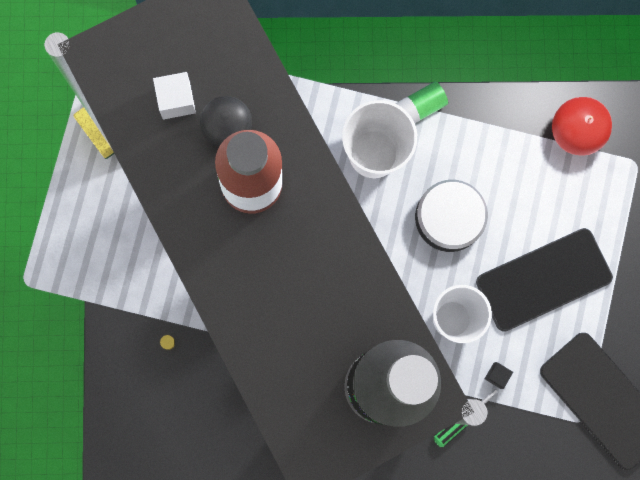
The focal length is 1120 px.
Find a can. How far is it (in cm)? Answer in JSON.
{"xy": [451, 215], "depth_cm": 134.4}
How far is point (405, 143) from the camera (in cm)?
134.2
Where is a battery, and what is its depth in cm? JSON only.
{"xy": [424, 101], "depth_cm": 136.6}
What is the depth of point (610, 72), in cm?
206.8
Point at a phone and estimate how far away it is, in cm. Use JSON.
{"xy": [544, 279], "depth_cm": 136.4}
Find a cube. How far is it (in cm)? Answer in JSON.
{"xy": [498, 375], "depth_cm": 133.0}
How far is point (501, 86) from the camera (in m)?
1.41
